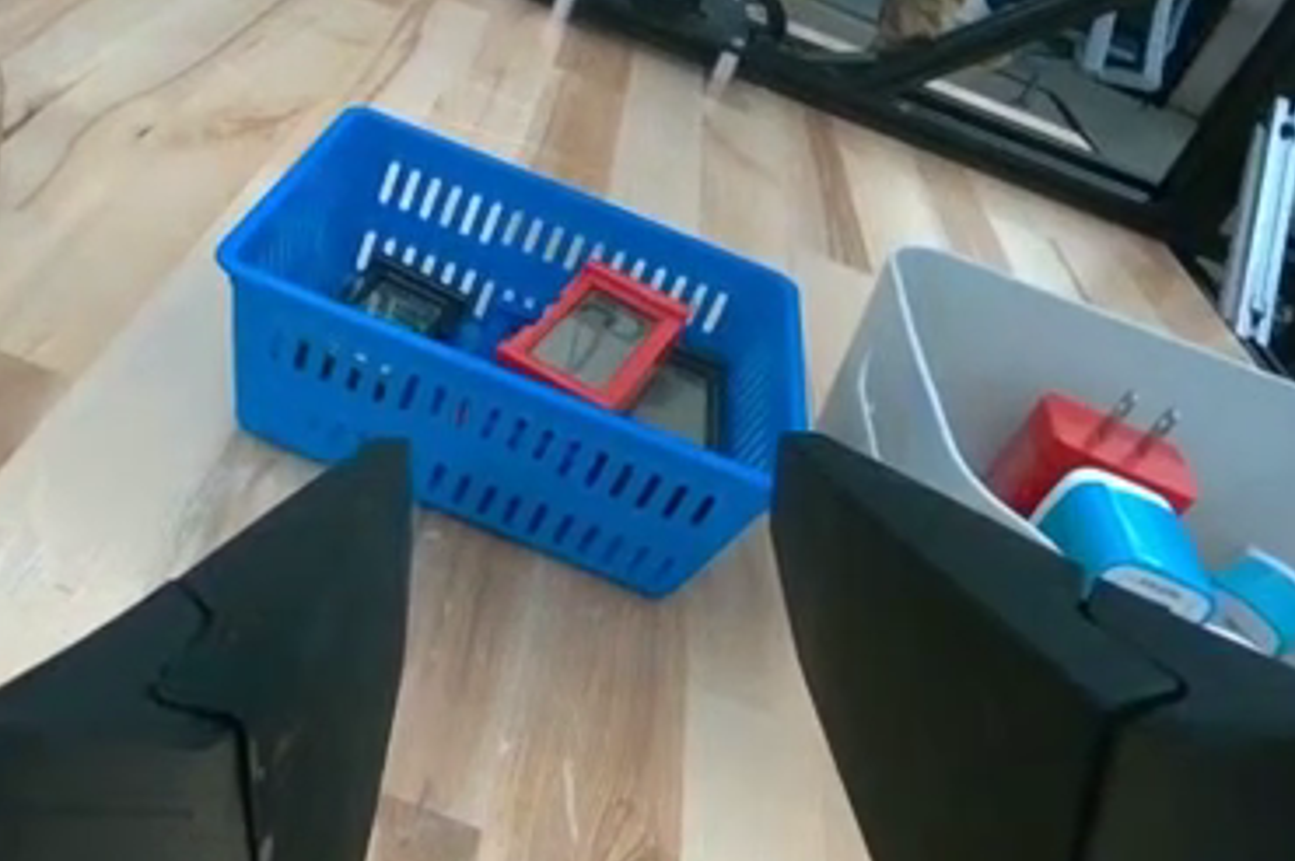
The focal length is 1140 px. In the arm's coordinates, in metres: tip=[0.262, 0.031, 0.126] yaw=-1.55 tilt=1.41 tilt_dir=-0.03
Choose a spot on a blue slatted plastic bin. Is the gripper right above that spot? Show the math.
Blue slatted plastic bin: at (467, 435)
Where the gripper would land: below the picture
Gap right in the picture ≈ 0.011 m
Gap up in the picture ≈ 0.142 m
Picture right, in the arm's axes = (cos(yaw), sin(yaw)) = (cos(-1.55), sin(-1.55)) = (0.021, -1.000)
Picture up, in the arm's axes = (-sin(yaw), cos(yaw)) = (1.000, 0.021)
Move = gap right · picture right + gap up · picture up = 0.011 · (0.021, -1.000) + 0.142 · (1.000, 0.021) = (0.142, -0.008) m
Goal = tip + move = (0.262, 0.031) + (0.142, -0.008) = (0.404, 0.023) m
Length of the move = √(0.142² + (-0.008)²) = 0.142 m
Lined up (within 0.02 m)? 0.142 ≥ 0.02, so no
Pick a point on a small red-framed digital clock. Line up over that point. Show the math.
Small red-framed digital clock: at (596, 334)
Where the gripper would land: below the picture
Gap right in the picture ≈ 0.044 m
Gap up in the picture ≈ 0.187 m
Picture right, in the arm's axes = (cos(yaw), sin(yaw)) = (cos(-1.55), sin(-1.55)) = (0.021, -1.000)
Picture up, in the arm's axes = (-sin(yaw), cos(yaw)) = (1.000, 0.021)
Move = gap right · picture right + gap up · picture up = 0.044 · (0.021, -1.000) + 0.187 · (1.000, 0.021) = (0.188, -0.040) m
Goal = tip + move = (0.262, 0.031) + (0.188, -0.040) = (0.450, -0.009) m
Length of the move = √(0.188² + (-0.040)²) = 0.192 m
Lined up already (within 0.02 m)? 0.192 ≥ 0.02, so no
